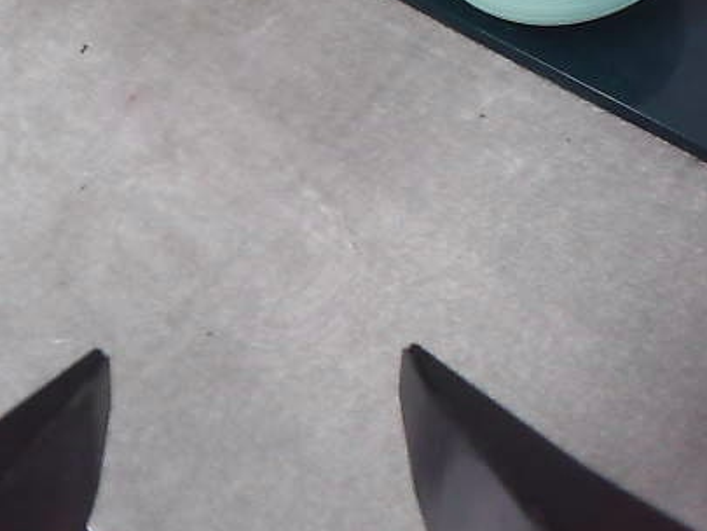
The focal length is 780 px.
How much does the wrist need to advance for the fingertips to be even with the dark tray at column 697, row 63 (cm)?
19.9

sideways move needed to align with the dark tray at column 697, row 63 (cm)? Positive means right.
17.3

